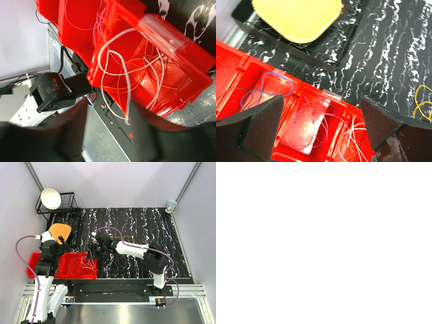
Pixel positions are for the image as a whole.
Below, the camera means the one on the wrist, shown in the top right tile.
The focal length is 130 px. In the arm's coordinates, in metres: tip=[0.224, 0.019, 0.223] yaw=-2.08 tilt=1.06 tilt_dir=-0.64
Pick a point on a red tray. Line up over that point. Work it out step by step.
Red tray: at (236, 54)
Spot straight below the gripper: (305, 103)
Gap right in the image ≈ -0.150 m
Gap up in the image ≈ 0.094 m
Image right, in the arm's axes = (cos(yaw), sin(yaw)) = (cos(-2.08), sin(-2.08)) = (-0.487, -0.873)
Image up, in the arm's axes = (-sin(yaw), cos(yaw)) = (0.873, -0.487)
Move = gap right * image right + gap up * image up = -0.150 * (-0.487, -0.873) + 0.094 * (0.873, -0.487) = (0.155, 0.085) m
Goal = tip + move = (0.224, 0.019) + (0.155, 0.085) = (0.379, 0.104) m
Distance to move = sqrt(0.155^2 + 0.085^2) = 0.177 m
Already lined up (within 0.02 m)? 0.177 >= 0.02, so no
